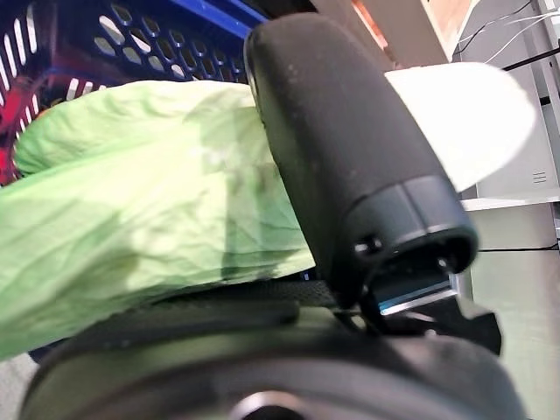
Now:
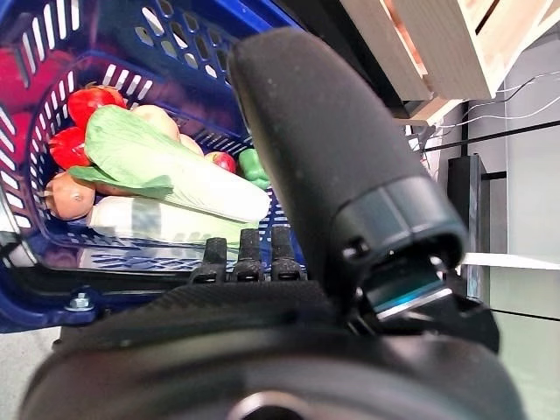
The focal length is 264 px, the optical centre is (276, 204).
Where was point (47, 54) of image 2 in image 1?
[11, 83]
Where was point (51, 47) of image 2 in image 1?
[14, 75]
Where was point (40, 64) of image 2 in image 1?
[7, 94]
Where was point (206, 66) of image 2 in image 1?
[173, 66]
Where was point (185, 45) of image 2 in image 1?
[149, 49]
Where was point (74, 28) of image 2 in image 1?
[33, 51]
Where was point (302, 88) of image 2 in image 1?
moved
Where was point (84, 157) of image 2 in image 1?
hidden
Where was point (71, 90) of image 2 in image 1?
[36, 112]
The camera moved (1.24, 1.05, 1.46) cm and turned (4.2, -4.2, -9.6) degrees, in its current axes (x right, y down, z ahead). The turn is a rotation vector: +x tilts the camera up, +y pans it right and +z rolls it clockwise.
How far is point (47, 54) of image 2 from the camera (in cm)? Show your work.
In image 1: (11, 83)
Lens distortion: small
Without the rotation = (11, 83) rotated by (-4.2, 4.2, 9.6) degrees = (75, 76)
Disparity in x = 75 - 47 = 28 px
Pixels from centre = 75 - 276 = -201 px
Depth = (focal length * move right - pixels from centre * move ahead) / disparity = (264 * 1.24 - (-201) * 1.46) / 28 = (327.36 - (-293.46)) / 28 = 620.82 / 28 = 22.2 cm
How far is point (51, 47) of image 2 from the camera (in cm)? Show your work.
In image 1: (14, 75)
Lens distortion: small
Without the rotation = (14, 75) rotated by (-4.2, 4.2, 9.6) degrees = (79, 69)
Disparity in x = 79 - 51 = 28 px
Pixels from centre = 79 - 276 = -197 px
Depth = (focal length * move right - pixels from centre * move ahead) / disparity = (264 * 1.24 - (-197) * 1.46) / 28 = (327.36 - (-287.62)) / 28 = 614.98 / 28 = 22.0 cm
